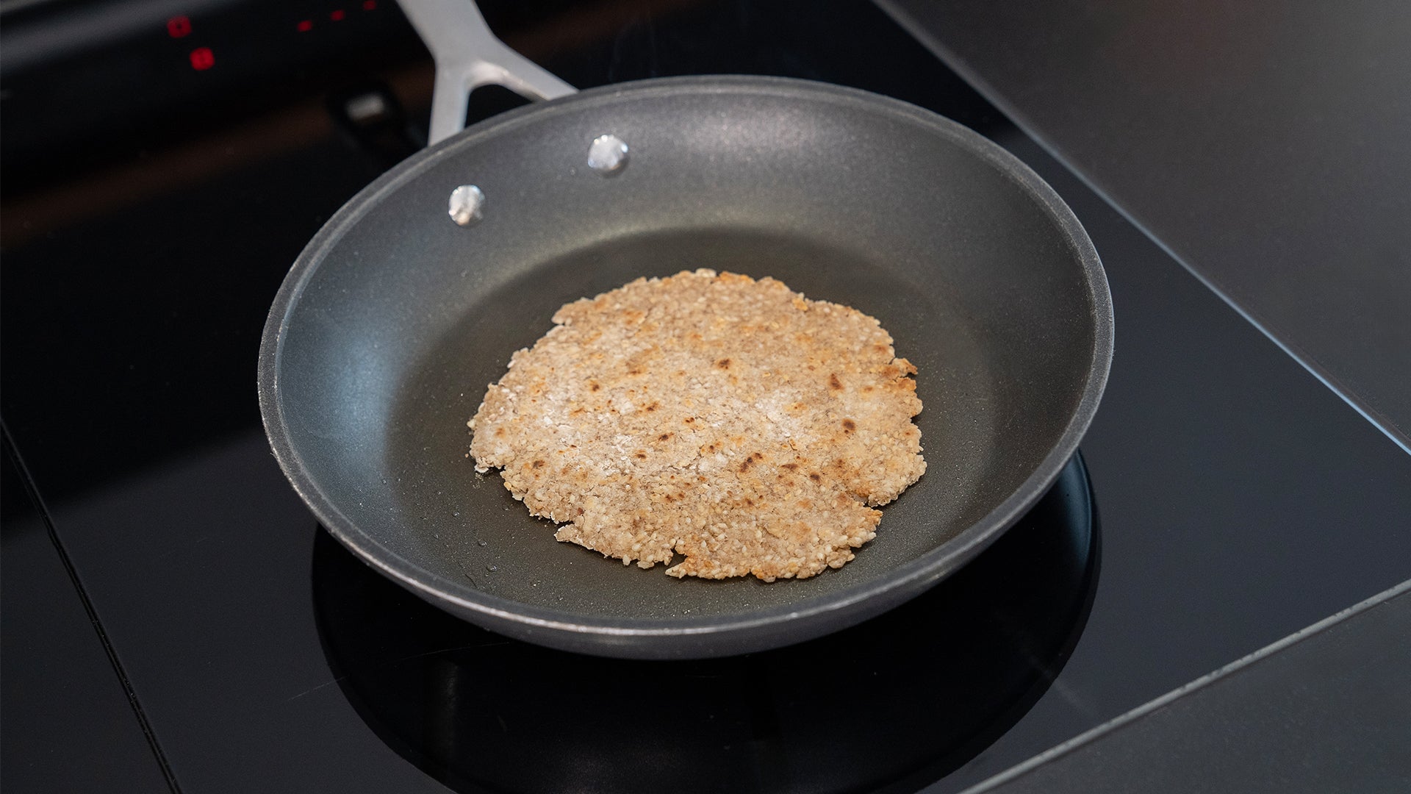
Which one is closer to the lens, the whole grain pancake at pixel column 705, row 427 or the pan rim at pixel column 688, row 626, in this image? The pan rim.
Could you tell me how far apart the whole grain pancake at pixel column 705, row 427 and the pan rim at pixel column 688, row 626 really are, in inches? 5.2 in.
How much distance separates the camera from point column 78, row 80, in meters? 0.807 m.
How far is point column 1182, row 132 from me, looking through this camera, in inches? 29.9 in.
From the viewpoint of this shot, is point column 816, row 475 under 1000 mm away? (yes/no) Yes.
